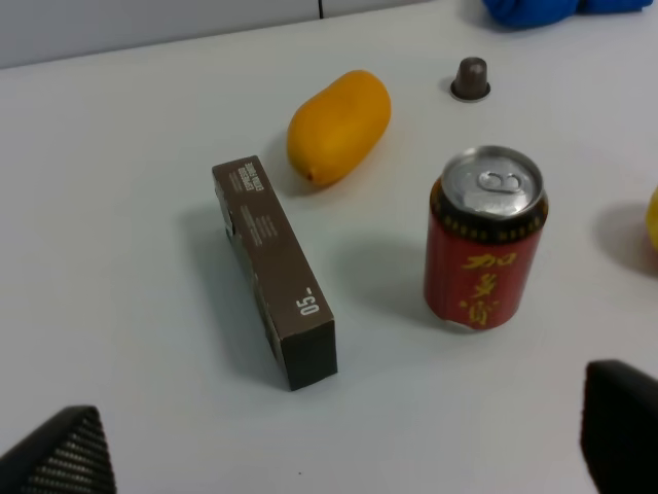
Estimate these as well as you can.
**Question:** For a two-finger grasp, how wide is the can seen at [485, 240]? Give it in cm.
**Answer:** 6.4 cm

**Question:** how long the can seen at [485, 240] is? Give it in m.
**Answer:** 0.119 m

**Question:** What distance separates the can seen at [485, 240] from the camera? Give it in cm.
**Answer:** 33.9 cm

